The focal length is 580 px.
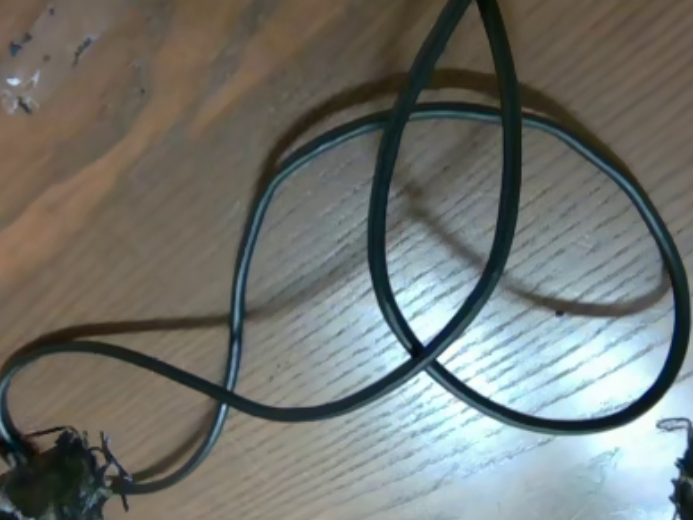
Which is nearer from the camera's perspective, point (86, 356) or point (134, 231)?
point (134, 231)

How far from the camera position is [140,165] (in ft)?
0.615

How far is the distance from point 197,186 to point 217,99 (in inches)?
1.13

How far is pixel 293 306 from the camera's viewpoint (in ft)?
0.660

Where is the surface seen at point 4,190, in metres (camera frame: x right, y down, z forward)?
(-0.113, -0.023, 0.197)

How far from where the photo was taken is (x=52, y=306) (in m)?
0.214

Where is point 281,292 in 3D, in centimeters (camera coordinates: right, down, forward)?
(-2.2, 1.1, 19.9)

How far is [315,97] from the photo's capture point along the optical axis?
17.2 centimetres

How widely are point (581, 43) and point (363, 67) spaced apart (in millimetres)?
60

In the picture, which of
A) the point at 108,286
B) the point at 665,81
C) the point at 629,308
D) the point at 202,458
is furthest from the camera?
the point at 202,458

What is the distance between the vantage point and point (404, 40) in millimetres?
162

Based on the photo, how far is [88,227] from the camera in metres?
0.199

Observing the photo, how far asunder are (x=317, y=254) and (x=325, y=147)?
36mm

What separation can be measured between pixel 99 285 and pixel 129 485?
94 mm

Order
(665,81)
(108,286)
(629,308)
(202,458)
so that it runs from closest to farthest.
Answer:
(665,81), (629,308), (108,286), (202,458)

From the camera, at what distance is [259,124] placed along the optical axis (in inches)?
6.97

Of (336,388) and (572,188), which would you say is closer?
(572,188)

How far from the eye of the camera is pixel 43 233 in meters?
0.202

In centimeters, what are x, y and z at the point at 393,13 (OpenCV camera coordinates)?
(1.3, -6.7, 16.0)

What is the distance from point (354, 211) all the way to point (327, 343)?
0.050m

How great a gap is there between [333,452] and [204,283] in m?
0.084

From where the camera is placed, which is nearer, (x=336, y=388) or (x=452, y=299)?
(x=452, y=299)

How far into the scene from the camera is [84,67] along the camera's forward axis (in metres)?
0.177
